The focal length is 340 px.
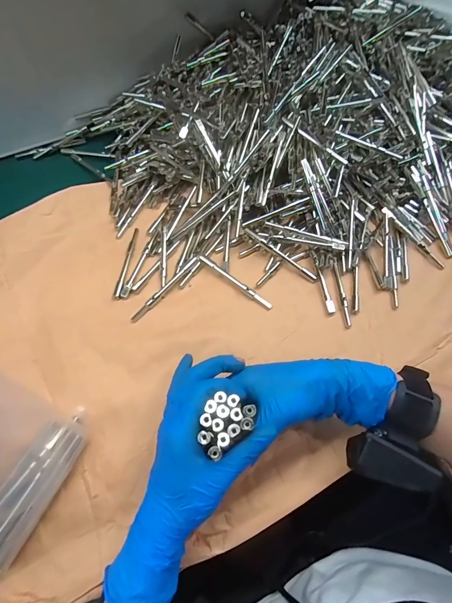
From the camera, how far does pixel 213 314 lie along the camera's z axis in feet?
1.325

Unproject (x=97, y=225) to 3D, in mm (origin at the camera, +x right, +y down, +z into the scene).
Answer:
(-181, -107, 474)

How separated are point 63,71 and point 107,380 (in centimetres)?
55.8

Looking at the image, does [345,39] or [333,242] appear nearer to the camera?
[333,242]

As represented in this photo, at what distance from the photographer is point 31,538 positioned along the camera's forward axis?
29.8 centimetres

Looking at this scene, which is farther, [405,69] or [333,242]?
[405,69]

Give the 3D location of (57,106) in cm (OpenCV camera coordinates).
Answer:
(-30.8, -35.6, 61.3)

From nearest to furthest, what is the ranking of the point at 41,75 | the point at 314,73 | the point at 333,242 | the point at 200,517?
the point at 200,517, the point at 333,242, the point at 314,73, the point at 41,75

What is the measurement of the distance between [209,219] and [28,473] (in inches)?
14.23

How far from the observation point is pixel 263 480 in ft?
1.060

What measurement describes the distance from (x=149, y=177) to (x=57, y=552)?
46.0 cm

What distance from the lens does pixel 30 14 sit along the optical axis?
1.735 ft

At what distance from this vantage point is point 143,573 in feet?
0.771

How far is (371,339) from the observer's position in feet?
1.304

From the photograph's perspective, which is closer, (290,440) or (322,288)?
(290,440)

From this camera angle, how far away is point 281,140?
1.543 ft

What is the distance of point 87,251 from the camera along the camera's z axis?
45.6 cm

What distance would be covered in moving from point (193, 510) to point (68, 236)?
37.6 cm

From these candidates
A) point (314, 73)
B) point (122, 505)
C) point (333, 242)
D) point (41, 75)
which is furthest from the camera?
point (41, 75)

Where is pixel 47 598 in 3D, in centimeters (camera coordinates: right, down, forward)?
(-14.7, 24.4, 27.5)

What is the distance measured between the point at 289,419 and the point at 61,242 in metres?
0.371

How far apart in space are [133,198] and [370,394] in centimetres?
40.3

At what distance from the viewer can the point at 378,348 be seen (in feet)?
1.283
